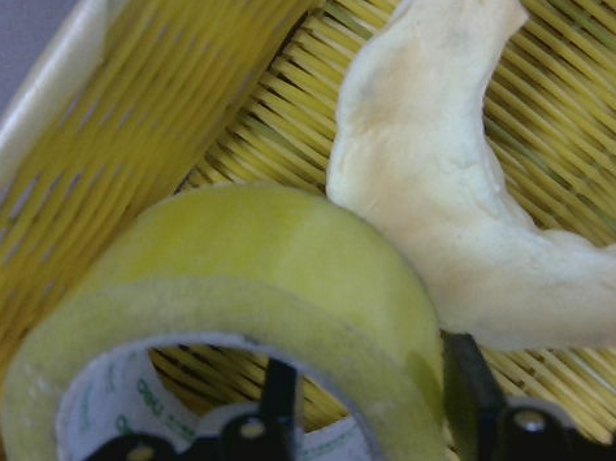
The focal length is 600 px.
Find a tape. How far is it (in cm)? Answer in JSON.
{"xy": [270, 270], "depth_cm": 12.5}
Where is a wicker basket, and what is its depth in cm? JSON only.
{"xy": [190, 74], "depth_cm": 16.4}
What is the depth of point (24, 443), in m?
0.142
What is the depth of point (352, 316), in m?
0.125
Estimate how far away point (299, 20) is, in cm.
18.9
